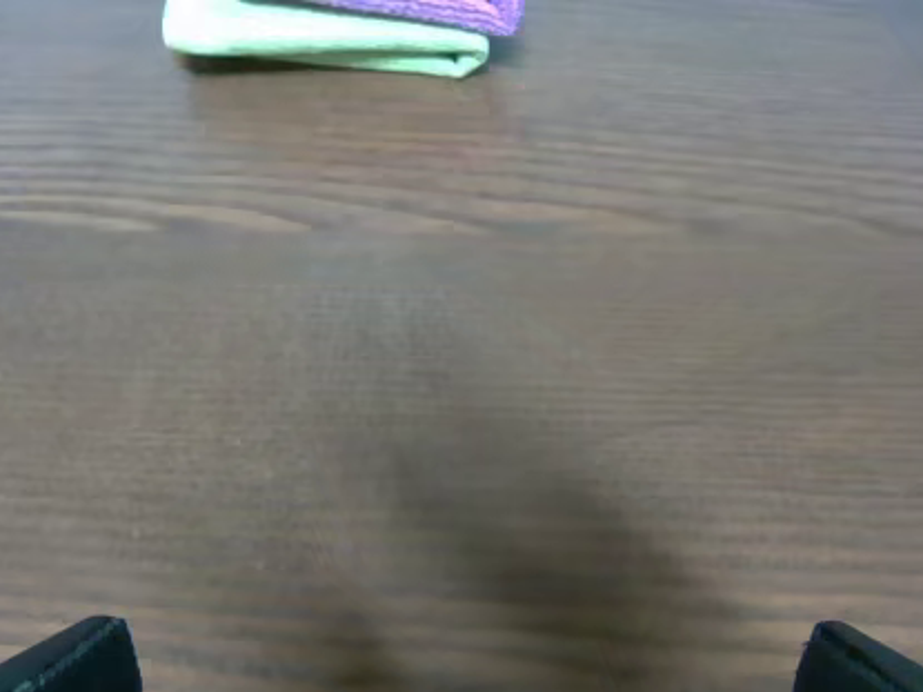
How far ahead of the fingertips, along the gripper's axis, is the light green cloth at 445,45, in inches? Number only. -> 12.6
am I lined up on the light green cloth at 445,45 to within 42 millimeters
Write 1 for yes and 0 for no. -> 0
